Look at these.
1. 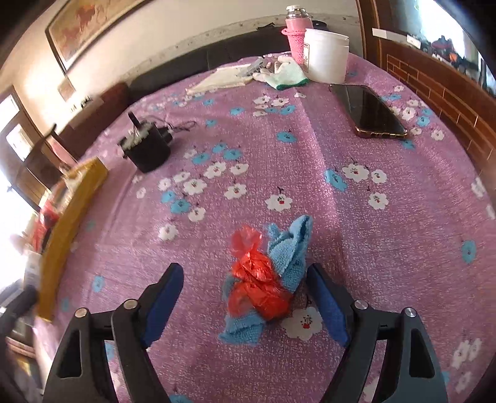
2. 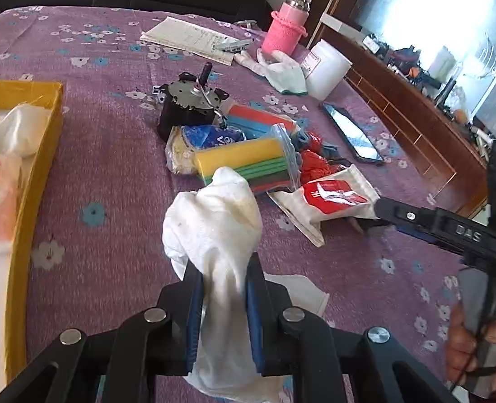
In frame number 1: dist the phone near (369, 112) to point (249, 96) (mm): 206
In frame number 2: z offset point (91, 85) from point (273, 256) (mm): 50
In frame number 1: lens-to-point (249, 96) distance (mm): 296
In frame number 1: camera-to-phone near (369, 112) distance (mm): 189
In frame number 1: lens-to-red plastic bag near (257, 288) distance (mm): 95
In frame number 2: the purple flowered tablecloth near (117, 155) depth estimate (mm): 241
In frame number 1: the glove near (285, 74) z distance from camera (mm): 272
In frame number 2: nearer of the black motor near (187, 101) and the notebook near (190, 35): black motor
